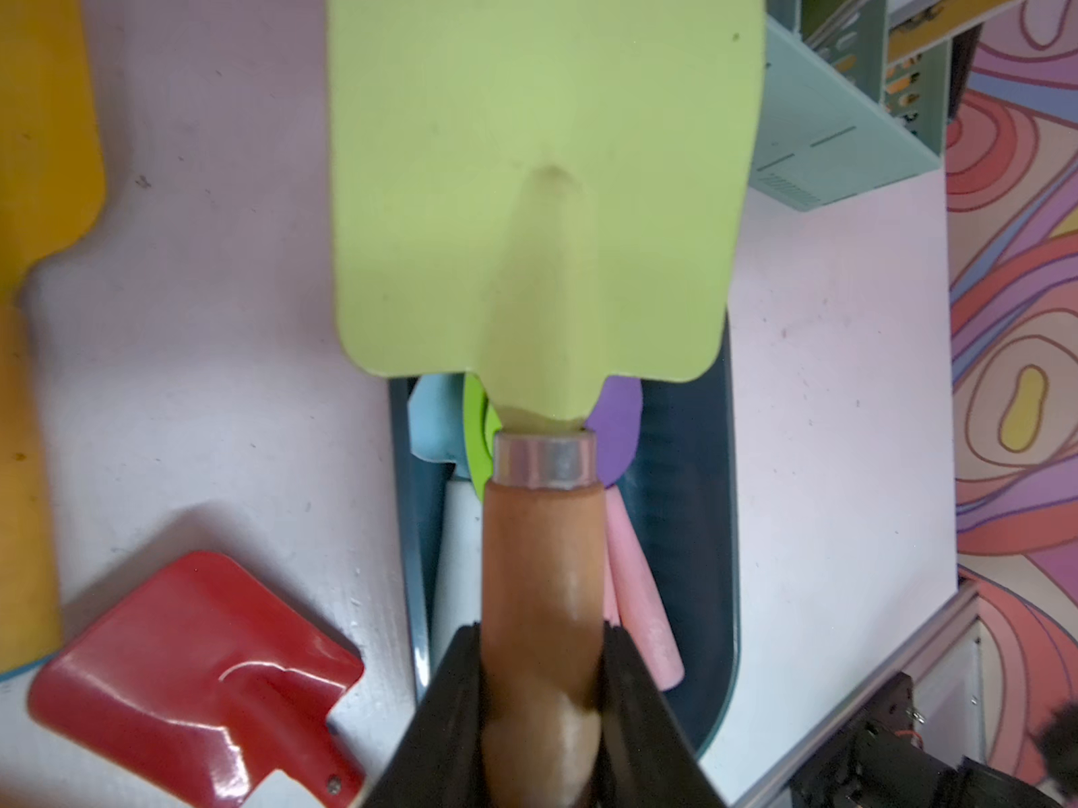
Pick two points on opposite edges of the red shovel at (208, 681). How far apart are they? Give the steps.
Actual size ≈ 11.1 cm
Edge pixels: (96, 620), (356, 761)
Apparent size = √((356 − 96)² + (761 − 620)²) = 296 px
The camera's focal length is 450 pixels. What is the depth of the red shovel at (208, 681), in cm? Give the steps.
Distance from the camera = focal length × actual size / apparent size = 450 × 11.1 / 296 = 16.9 cm
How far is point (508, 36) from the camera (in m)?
0.071
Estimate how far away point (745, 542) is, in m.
0.339
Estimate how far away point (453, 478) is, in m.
0.207
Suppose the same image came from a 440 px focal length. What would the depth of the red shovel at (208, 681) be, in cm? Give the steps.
Distance from the camera = focal length × actual size / apparent size = 440 × 11.1 / 296 = 16.5 cm
